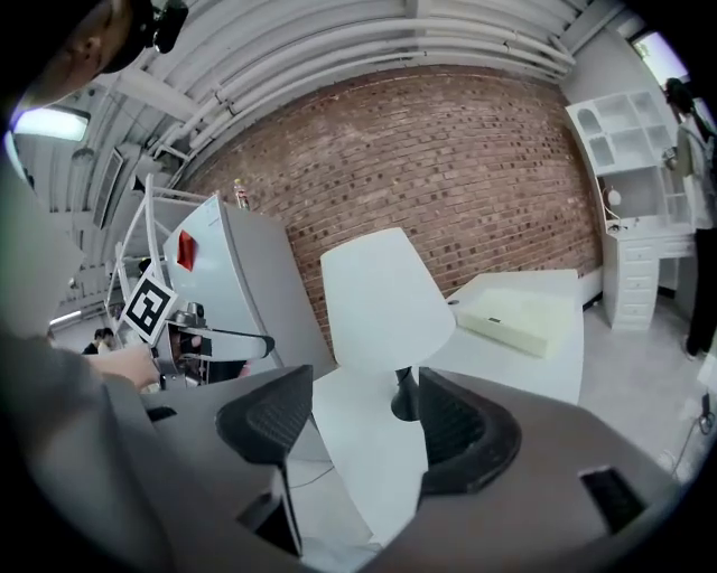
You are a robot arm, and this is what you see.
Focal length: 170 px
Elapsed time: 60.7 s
From where this photo was taken, how far away is the lamp located at (387, 297), in centimetres? A rough figure will do.

I'd estimate 21 cm.

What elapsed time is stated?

The stated elapsed time is 60.7 s.

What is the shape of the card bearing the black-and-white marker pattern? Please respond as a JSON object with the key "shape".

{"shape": "square"}

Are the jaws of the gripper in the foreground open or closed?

The jaws of the gripper are open.

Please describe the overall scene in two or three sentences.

A wide fisheye view shows an indoor room with a brick wall, exposed white ceiling pipes and pale furniture. A lamp stands on a white surface in front of a gripper's dark jaws. People are partly visible towards the edges of the view.

